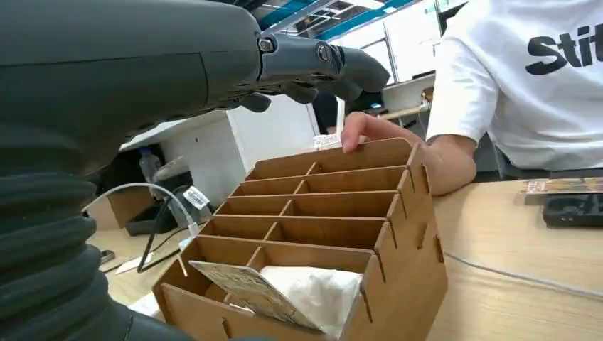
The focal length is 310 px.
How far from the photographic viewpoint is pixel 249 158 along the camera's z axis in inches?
21.97

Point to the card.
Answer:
(249, 293)

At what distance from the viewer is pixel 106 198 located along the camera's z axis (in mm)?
989
